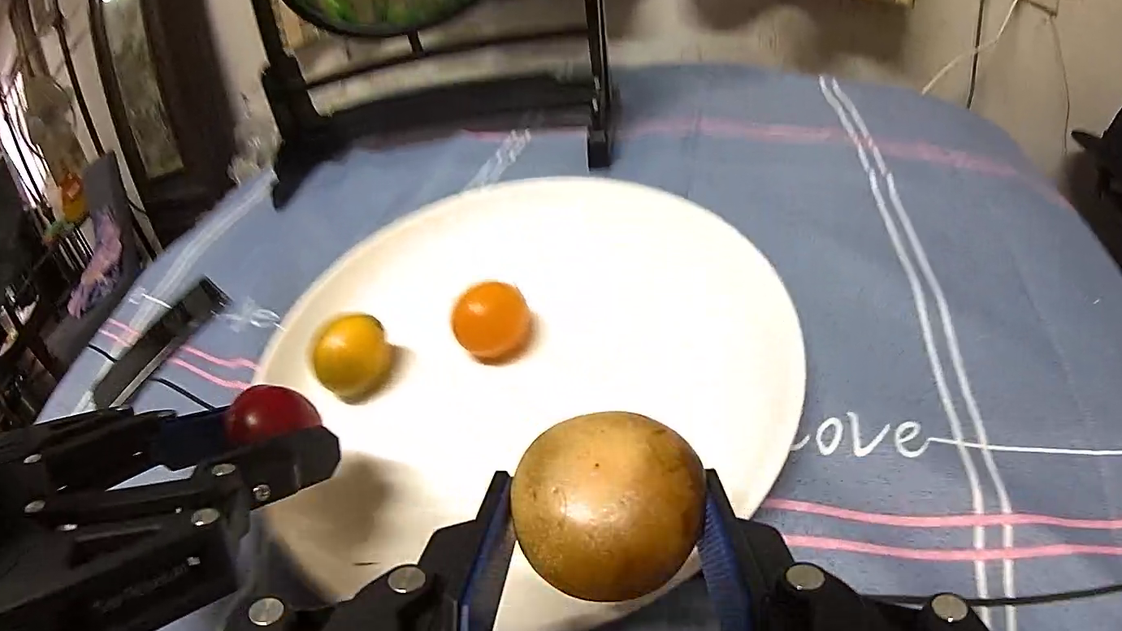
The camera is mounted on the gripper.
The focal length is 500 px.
Input: Pulled directly away from the camera, would the phone lead the way ahead of the large tan fruit at (608, 492)?
Output: Yes.
Input: Would the phone need a longer hook than the large tan fruit at (608, 492) to pull it in to the camera?
Output: Yes.
Input: If a vertical crop line were drawn between the phone and the small orange at (491, 316), which side, right or left, should you keep to retain the small orange at (491, 316)?
Output: Right.
Input: A list of the two items meant to run from left to right was accidentally written right to left. Which item heads that mistaken list, the phone or the small orange at (491, 316)?
Output: The small orange.
Input: If the picture were flipped upside down, would the large tan fruit at (608, 492) be above the small orange at (491, 316)?
Output: Yes.
